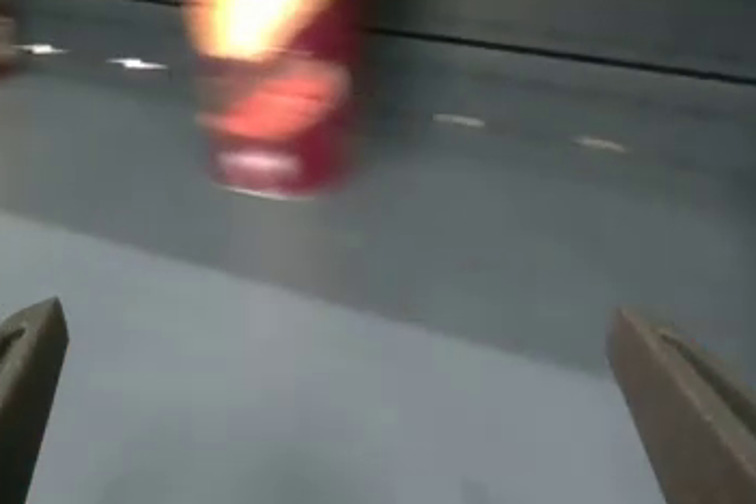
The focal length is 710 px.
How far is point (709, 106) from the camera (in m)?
0.376
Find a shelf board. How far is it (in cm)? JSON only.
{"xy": [319, 390], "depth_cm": 26.2}
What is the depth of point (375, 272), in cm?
32.0
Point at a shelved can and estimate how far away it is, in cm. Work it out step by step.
Position in the image: (278, 78)
Edges: (201, 78), (352, 78)
Apparent size = 352 - 201 = 151 px
Physical size ≈ 7.5 cm
Distance from the camera = focal length * physical size / apparent size = 710 * 7.5 / 151 = 35.3 cm
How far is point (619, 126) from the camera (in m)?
0.392
